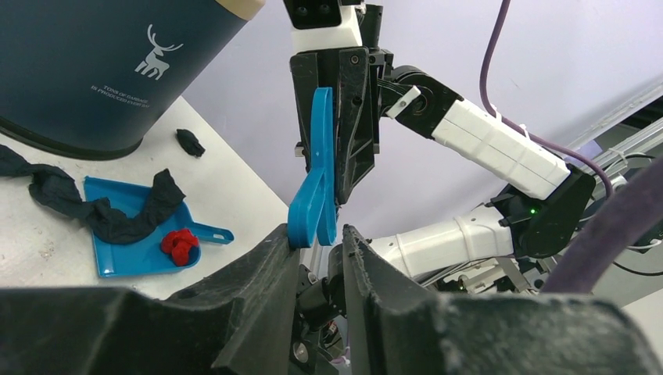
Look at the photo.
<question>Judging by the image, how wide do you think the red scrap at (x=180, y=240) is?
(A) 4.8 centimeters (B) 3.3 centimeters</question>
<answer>(B)</answer>
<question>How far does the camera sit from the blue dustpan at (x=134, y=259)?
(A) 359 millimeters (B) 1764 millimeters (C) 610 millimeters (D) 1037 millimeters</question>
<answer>(A)</answer>
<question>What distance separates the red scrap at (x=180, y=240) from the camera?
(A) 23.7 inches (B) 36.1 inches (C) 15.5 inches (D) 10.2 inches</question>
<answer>(C)</answer>
